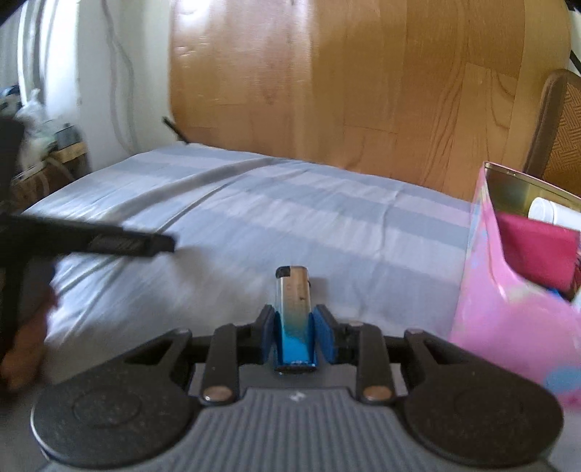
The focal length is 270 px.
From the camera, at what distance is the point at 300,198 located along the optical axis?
1.039 feet

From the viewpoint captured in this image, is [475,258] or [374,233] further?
[374,233]

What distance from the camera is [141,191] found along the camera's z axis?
347 mm

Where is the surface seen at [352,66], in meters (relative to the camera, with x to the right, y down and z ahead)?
(0.083, -0.270, 0.331)

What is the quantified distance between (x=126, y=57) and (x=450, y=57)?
29.72 inches

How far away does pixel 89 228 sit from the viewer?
11.6cm

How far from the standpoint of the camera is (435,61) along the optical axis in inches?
10.83

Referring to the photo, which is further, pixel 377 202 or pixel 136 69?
pixel 136 69

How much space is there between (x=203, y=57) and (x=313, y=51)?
0.235 metres

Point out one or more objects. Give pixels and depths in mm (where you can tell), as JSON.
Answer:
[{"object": "white bottle", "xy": [552, 212]}, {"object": "wicker chair", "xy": [559, 127]}, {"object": "pink box", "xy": [508, 309], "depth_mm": 96}]

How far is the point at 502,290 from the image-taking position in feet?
0.328

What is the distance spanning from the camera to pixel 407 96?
32.9cm

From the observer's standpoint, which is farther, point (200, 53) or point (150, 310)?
point (200, 53)

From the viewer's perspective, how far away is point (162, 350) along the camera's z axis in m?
0.075

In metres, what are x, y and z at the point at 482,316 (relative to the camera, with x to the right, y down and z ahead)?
(0.097, 0.035, 0.113)

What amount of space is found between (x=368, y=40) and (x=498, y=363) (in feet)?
1.338

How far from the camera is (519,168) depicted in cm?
30.1

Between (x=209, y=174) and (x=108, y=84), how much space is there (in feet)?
1.754
